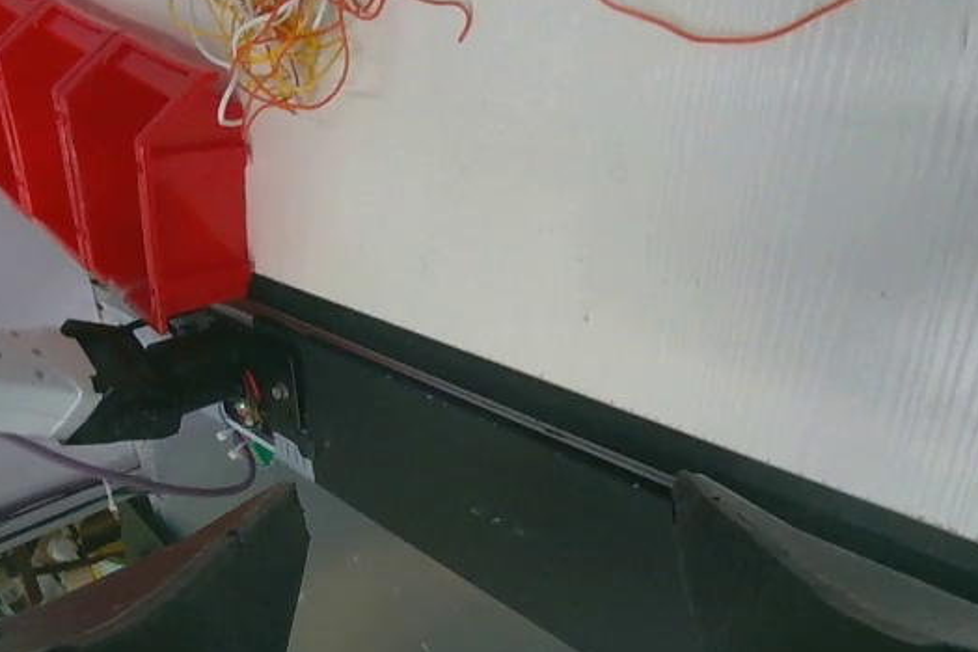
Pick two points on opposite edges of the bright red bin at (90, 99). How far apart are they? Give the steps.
Physical size: about 26.9 cm
Edges: (2, 33), (248, 260)
Size in the image = sqrt((248 - 2)^2 + (260 - 33)^2) = 335 px
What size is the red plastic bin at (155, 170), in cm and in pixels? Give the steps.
Physical size: about 19.1 cm
Edges: (135, 39), (184, 312)
Size in the image = sqrt((184 - 135)^2 + (312 - 39)^2) = 277 px
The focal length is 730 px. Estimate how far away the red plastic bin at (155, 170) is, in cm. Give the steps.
Distance from the camera = focal length * physical size / size in the image = 730 * 19.1 / 277 = 50.3 cm
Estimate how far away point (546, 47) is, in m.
0.32
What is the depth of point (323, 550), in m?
0.63
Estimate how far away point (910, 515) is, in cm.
28.0
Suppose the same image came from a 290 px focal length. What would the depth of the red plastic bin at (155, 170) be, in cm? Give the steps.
Distance from the camera = focal length * physical size / size in the image = 290 * 19.1 / 277 = 20.0 cm
